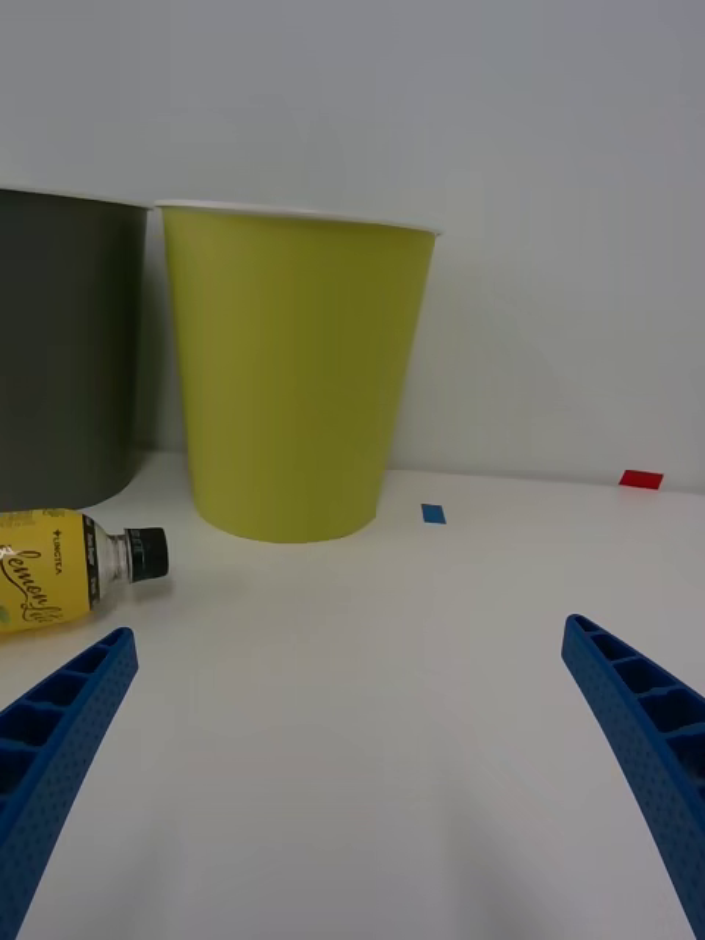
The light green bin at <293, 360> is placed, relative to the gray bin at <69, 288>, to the right in this shot.
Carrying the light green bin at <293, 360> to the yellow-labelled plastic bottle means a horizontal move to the left in the frame.
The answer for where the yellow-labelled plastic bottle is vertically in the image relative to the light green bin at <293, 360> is down.
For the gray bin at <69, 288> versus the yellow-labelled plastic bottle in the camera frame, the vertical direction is up.
